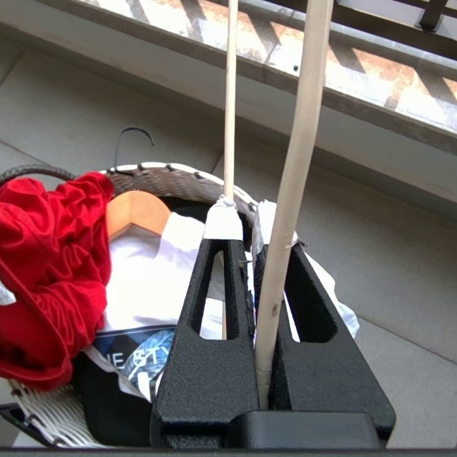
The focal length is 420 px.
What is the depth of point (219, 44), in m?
0.600
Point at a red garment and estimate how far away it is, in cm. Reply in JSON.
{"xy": [27, 237], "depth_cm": 38.9}
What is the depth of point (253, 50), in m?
0.587
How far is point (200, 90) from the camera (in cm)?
75.5
